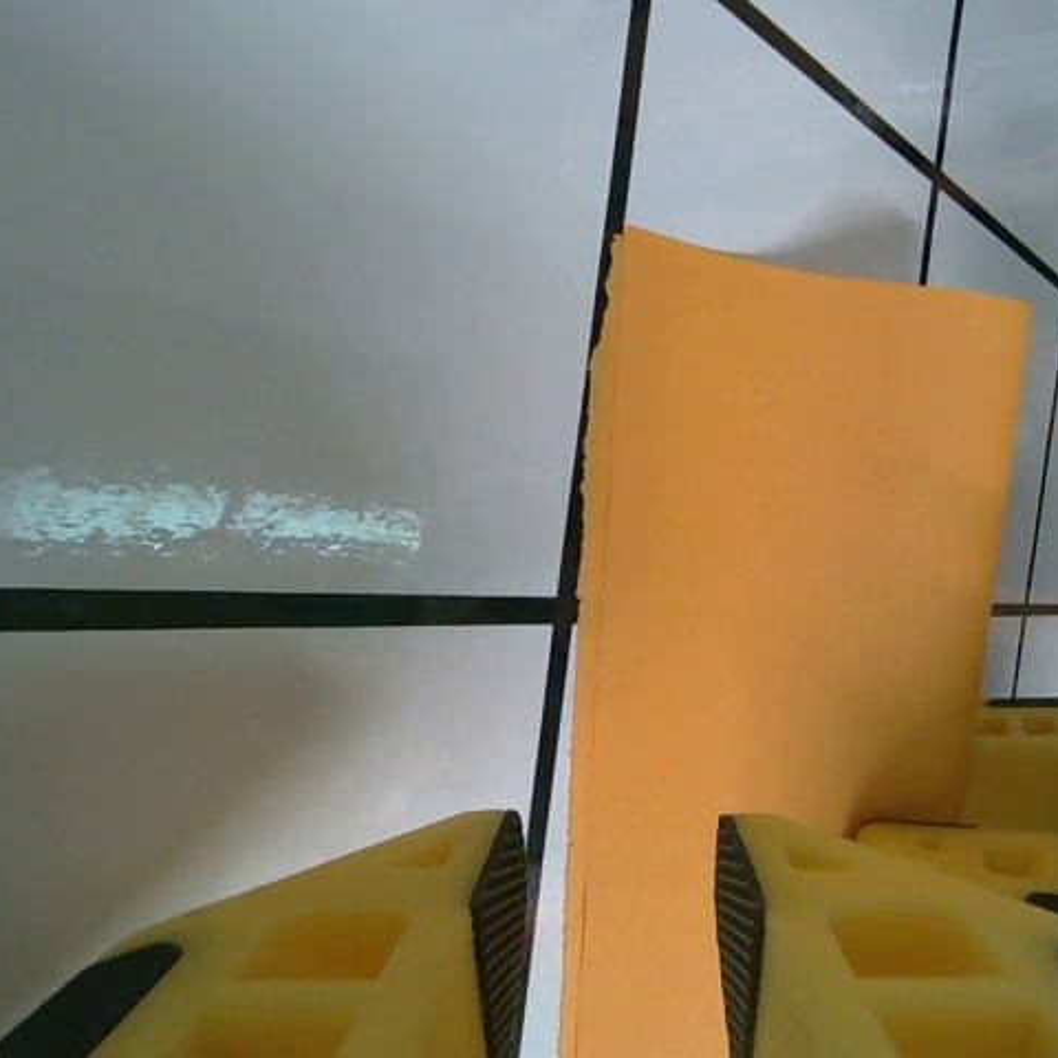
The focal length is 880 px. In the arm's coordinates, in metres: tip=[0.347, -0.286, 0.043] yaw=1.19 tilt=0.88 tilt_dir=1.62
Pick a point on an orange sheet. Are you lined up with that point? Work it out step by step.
Orange sheet: pixel (801, 435)
Spot straight below the gripper: (438, 770)
Offset right in the image ~ 0.074 m
Offset up in the image ~ 0.044 m
Image right, in the arm's axes = (cos(yaw), sin(yaw)) = (cos(1.19), sin(1.19)) = (0.372, 0.928)
Image up, in the arm's axes = (-sin(yaw), cos(yaw)) = (-0.928, 0.372)
Move = offset right * image right + offset up * image up = 0.074 * (0.372, 0.928) + 0.044 * (-0.928, 0.372) = (-0.013, 0.085) m
Target = tip + move = (0.347, -0.286) + (-0.013, 0.085) = (0.334, -0.201) m
Distance to move = sqrt((-0.013)**2 + 0.085**2) = 0.086 m
Lined up (within 0.02 m)? 0.086 >= 0.02, so no
